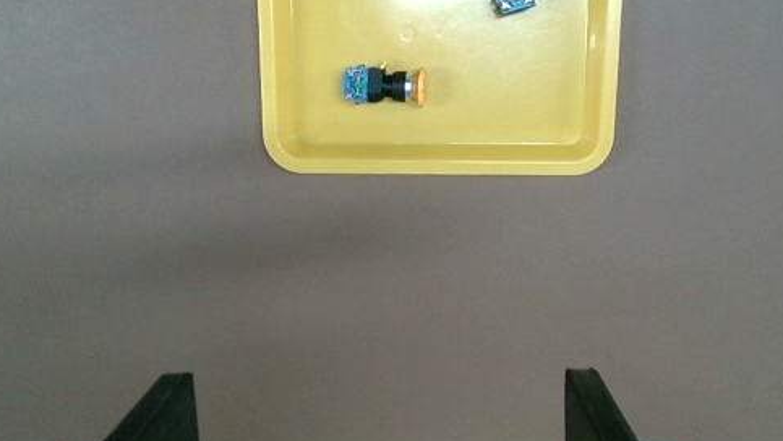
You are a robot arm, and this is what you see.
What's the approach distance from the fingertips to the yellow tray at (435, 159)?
about 17.3 inches

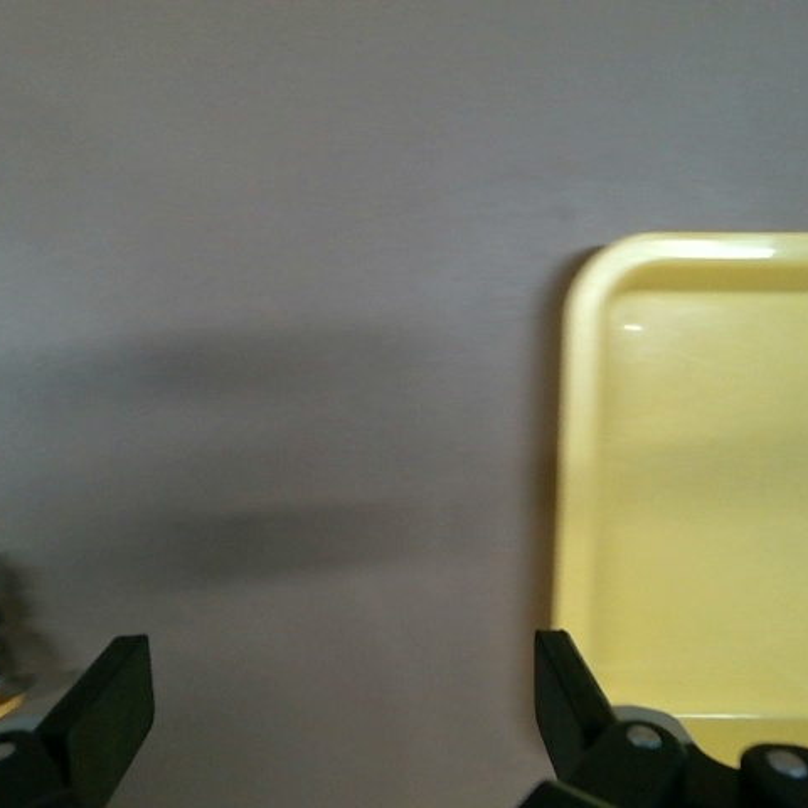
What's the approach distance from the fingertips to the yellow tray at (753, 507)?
about 5.9 inches

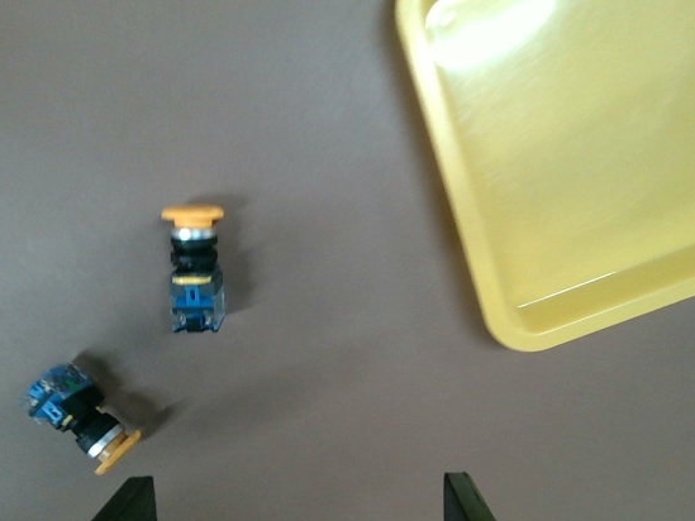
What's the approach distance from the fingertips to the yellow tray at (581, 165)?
about 7.3 inches

